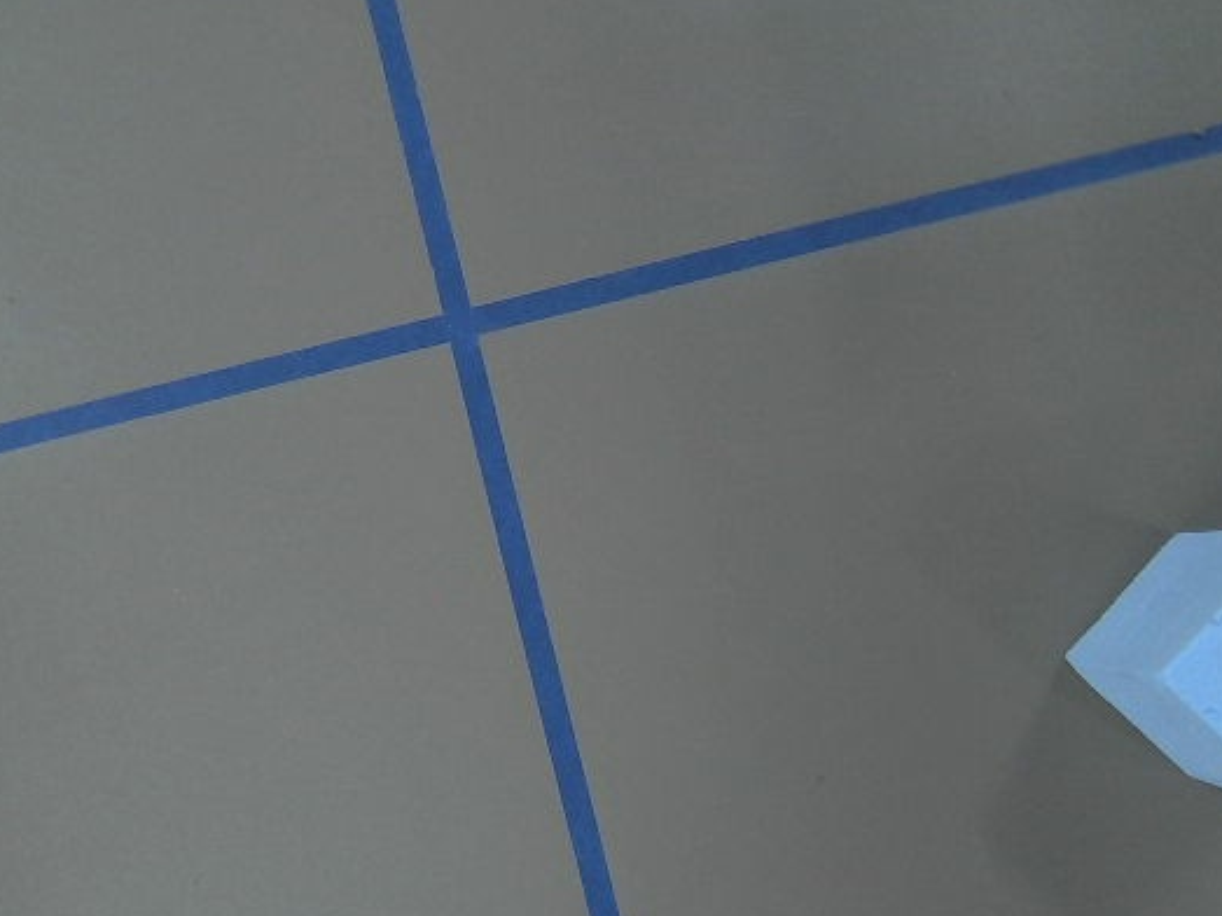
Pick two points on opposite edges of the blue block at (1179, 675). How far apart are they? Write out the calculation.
Physical size ≈ 7.7 cm
Edges: (1179, 536), (1179, 767)
Size in the image = 767 - 536 = 231 px
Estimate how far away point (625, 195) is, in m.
0.385
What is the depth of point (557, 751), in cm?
38.1
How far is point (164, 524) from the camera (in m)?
0.385
